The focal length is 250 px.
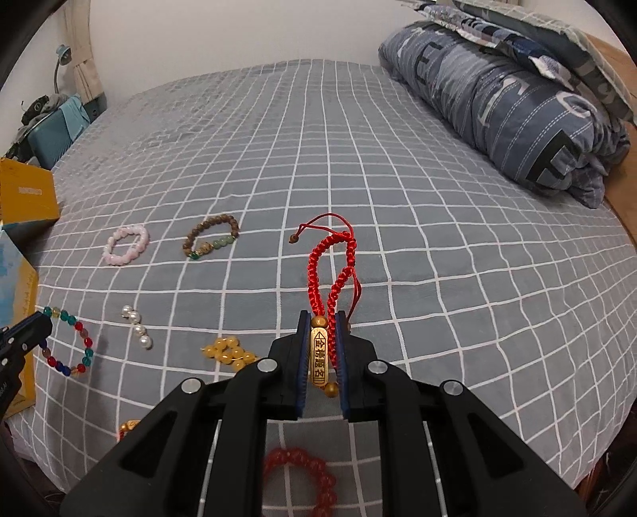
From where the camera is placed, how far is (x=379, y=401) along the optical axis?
6.3 cm

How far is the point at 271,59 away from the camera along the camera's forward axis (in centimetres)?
77.2

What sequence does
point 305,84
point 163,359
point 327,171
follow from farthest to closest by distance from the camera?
point 305,84 > point 327,171 > point 163,359

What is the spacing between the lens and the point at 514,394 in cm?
14.1

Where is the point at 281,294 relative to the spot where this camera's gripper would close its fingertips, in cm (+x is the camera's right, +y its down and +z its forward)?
(-3.9, -0.6, 7.8)

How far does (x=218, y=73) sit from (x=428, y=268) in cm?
111.8

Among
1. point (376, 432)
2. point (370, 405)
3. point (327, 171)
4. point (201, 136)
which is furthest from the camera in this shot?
point (201, 136)

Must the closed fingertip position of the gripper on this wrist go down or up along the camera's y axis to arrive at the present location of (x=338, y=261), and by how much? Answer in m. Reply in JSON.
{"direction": "up", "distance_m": 0.034}

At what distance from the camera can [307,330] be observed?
0.325ft

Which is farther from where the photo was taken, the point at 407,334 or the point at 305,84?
the point at 305,84

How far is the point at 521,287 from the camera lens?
20.5 cm

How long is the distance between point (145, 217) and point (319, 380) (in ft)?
1.053

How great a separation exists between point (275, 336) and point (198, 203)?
0.212 metres

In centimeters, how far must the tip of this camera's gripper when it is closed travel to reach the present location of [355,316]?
7.2

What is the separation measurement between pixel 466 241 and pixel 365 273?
12.8cm

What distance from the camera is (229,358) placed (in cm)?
16.9

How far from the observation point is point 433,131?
501 millimetres

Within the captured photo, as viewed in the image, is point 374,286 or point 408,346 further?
point 374,286

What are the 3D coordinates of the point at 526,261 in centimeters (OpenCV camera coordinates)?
(24.5, 0.3, 22.4)

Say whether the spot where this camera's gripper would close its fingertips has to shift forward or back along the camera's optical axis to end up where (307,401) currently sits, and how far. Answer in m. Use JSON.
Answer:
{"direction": "forward", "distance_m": 0.024}

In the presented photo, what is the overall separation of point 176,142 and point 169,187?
22.0 centimetres

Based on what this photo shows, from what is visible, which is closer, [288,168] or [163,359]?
[163,359]

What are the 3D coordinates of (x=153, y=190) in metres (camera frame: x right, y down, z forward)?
(-0.279, -0.112, 0.317)

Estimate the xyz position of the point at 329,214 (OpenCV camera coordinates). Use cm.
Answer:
(0.5, -4.8, 26.6)

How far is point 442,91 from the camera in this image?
464 millimetres

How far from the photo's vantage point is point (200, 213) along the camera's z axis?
27.3cm

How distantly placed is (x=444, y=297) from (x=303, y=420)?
15.9 cm
